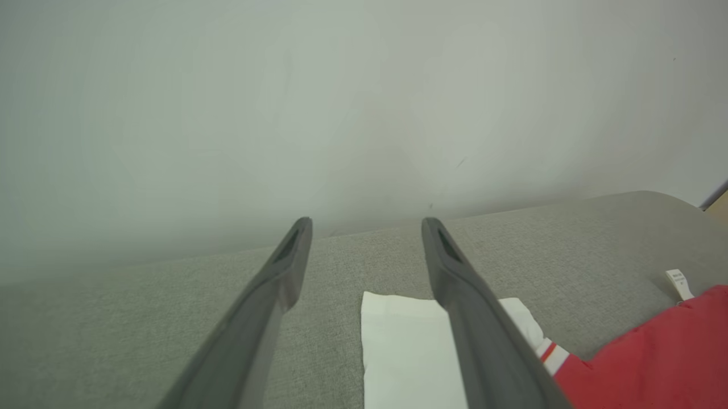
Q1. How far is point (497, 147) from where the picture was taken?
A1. 43.6 cm or so.

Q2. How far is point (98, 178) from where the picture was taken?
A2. 28.6 cm or so.

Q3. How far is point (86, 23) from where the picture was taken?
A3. 20.7 cm or so.

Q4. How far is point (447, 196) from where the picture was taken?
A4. 47.1 cm or so.

